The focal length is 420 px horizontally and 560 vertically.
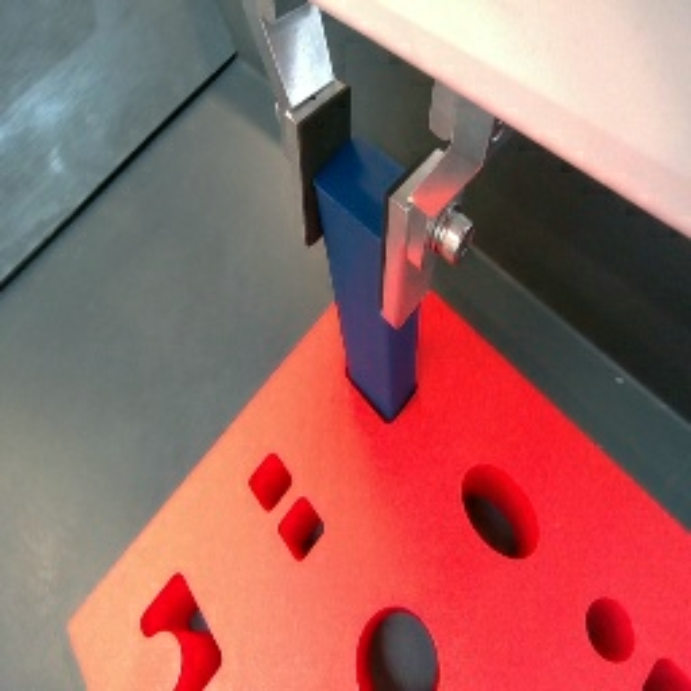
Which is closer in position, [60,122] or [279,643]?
[279,643]

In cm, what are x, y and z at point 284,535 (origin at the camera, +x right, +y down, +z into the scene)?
(-2.6, 7.1, 20.8)

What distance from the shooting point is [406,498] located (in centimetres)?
19.8

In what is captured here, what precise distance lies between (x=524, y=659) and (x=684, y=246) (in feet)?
0.539

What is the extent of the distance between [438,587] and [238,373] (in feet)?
0.578

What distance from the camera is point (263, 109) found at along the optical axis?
0.397 m

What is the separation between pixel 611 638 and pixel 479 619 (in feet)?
0.197

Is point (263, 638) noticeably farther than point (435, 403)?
No

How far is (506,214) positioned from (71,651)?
33.9 cm

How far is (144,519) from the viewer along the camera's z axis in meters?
0.276

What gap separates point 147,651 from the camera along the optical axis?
0.197m

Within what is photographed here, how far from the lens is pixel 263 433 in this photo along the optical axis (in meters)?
0.222

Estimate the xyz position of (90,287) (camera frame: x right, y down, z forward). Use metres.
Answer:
(-0.210, -0.037, 0.356)

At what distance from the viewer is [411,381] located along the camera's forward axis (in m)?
0.204

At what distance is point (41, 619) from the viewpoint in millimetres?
264

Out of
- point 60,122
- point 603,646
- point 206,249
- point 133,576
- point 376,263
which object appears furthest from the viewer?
point 60,122

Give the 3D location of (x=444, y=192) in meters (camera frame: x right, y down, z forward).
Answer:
(0.029, -0.031, 0.115)

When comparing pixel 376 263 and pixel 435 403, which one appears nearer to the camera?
pixel 376 263

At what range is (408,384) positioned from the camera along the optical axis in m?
0.202

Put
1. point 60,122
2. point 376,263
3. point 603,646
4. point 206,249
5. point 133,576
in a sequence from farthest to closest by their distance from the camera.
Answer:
point 60,122
point 206,249
point 133,576
point 603,646
point 376,263

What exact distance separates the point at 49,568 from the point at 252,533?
0.549 ft

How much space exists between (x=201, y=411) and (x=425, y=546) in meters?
0.175

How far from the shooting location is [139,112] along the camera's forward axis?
400mm
